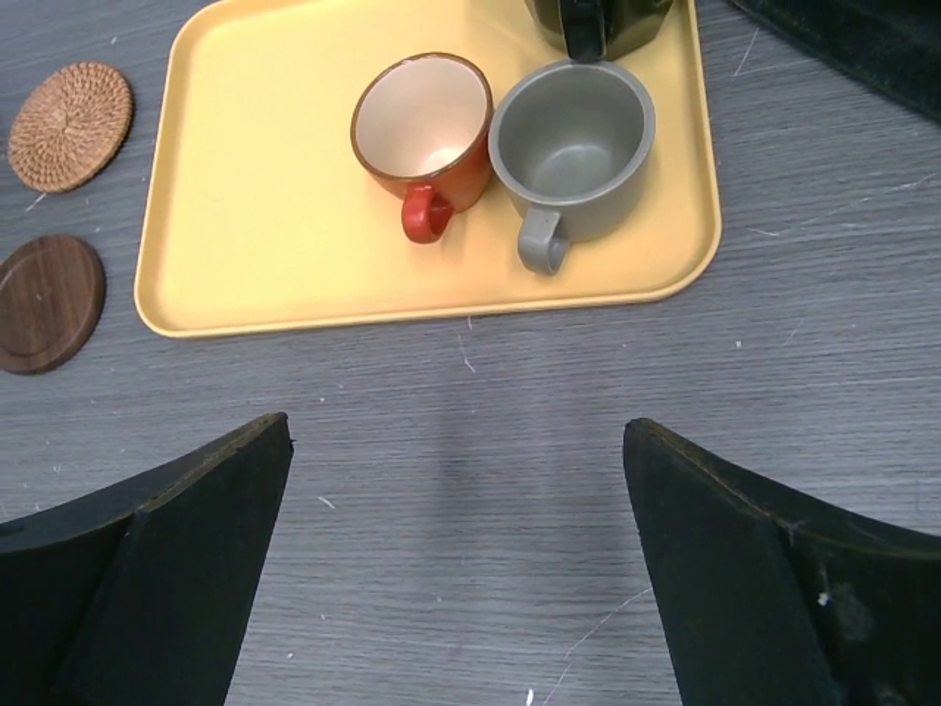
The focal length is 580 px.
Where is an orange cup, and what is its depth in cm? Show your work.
Position in the image: (419, 125)
Edges: (389, 68), (474, 202)
Span in the image = √((474 − 389)² + (202 − 68)²) = 159 px
Physical span ≈ 7.1 cm
Distance from the camera = focal length × physical span ÷ span in the image = 580 × 7.1 ÷ 159 = 25.9 cm
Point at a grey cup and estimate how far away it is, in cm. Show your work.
Position in the image: (574, 128)
Edges: (552, 64), (603, 236)
Span in the image = √((603 − 552)² + (236 − 64)²) = 179 px
Physical span ≈ 7.5 cm
Distance from the camera = focal length × physical span ÷ span in the image = 580 × 7.5 ÷ 179 = 24.3 cm
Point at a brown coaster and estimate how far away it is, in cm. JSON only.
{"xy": [53, 278], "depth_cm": 35.1}
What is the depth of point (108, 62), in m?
0.395
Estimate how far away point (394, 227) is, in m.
0.302
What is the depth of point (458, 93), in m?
0.262
